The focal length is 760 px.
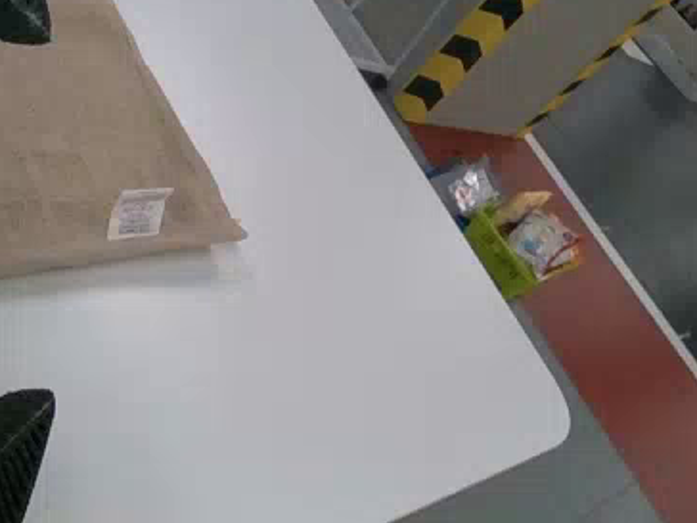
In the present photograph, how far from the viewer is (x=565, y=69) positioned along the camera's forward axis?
278.0 cm

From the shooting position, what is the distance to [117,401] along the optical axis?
29.8 centimetres

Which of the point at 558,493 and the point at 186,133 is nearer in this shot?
the point at 186,133

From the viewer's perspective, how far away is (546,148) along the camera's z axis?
10.835ft

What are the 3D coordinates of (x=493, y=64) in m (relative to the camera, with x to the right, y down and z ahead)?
(0.483, -0.663, 2.493)

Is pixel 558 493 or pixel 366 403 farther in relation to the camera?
pixel 558 493

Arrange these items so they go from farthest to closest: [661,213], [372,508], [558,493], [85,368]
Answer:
[661,213] > [558,493] > [372,508] > [85,368]

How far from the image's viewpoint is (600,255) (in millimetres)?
2913

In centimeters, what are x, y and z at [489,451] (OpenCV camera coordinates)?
(7.8, 10.4, 42.4)

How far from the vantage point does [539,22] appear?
2401 millimetres

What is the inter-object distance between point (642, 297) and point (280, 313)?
2795mm

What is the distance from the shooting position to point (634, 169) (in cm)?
393.9

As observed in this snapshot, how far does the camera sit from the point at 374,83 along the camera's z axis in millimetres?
2581

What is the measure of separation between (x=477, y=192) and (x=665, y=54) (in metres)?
4.946

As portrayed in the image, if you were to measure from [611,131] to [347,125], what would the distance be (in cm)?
391.8

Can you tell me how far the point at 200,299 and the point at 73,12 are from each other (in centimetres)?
19.5

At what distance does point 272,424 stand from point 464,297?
0.201 metres

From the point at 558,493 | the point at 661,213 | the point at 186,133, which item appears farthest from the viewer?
the point at 661,213

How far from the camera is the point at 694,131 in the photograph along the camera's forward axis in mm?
5528

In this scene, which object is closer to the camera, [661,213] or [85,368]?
[85,368]

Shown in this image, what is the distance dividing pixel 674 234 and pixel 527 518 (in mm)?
2398

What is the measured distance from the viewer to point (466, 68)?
2.437 meters

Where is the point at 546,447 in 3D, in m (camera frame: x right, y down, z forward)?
(0.118, 0.111, 0.459)
